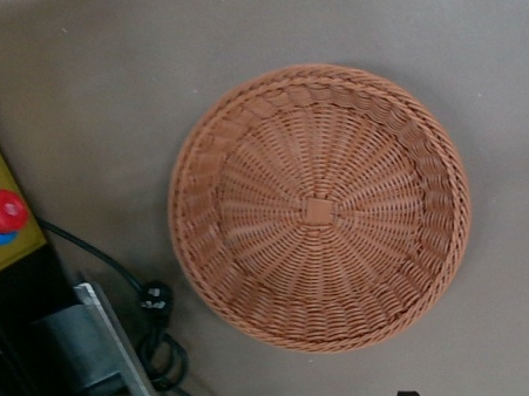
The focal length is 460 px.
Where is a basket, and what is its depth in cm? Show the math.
Position in the image: (320, 205)
Endpoints: (215, 104), (423, 312)
Size in pixels = √((423 - 215)² + (312 - 104)²) = 294 px
Physical size ≈ 29.2 cm
Depth = focal length × physical size / size in pixels = 460 × 29.2 / 294 = 45.7 cm
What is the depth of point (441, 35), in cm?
44.5
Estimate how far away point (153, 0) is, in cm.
43.9
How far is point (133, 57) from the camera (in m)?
0.454
